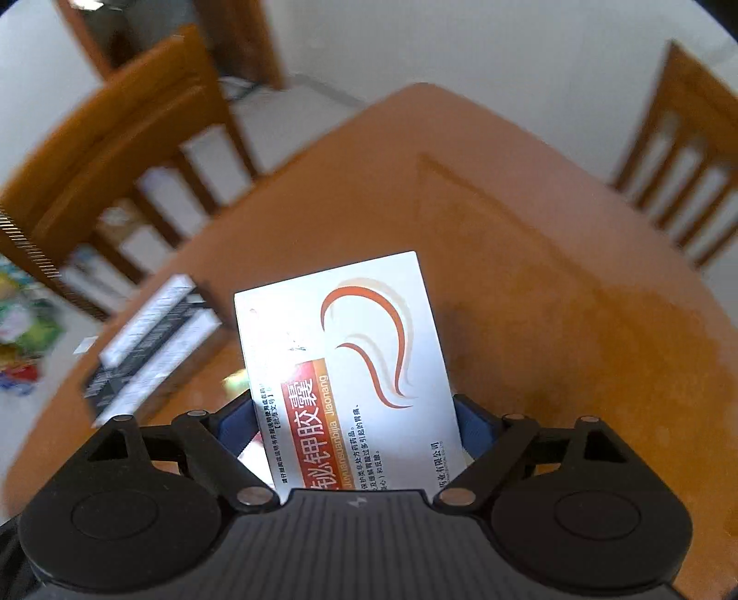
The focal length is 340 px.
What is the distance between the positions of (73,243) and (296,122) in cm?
135.0

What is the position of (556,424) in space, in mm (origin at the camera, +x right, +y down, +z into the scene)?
(141, 78, 203)

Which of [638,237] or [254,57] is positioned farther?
[254,57]

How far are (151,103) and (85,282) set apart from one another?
1.353m

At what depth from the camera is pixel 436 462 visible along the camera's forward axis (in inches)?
4.19

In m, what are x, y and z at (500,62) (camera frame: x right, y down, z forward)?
(0.389, -0.686, 0.685)

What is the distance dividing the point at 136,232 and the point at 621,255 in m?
1.681

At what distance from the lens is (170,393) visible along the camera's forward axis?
0.235 m

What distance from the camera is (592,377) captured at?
21.0 centimetres

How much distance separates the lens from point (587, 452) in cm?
7.1

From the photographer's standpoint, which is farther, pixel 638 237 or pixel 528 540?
pixel 638 237

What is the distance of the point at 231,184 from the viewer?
132.7 cm

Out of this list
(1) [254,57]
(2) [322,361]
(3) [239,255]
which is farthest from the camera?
(1) [254,57]

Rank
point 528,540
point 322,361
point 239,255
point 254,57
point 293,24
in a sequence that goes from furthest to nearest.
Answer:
point 254,57
point 293,24
point 239,255
point 322,361
point 528,540

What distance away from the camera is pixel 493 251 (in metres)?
0.257

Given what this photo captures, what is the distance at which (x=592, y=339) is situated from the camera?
22.1cm

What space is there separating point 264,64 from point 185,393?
1.839 m

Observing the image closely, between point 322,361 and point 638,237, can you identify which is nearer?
point 322,361

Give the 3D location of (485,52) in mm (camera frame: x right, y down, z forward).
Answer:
(356, -724, 693)

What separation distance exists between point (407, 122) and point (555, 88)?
65.4 cm

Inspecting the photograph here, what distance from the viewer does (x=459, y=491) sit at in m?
0.056

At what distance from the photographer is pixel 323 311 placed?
11.9 centimetres

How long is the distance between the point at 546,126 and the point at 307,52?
1.174 metres
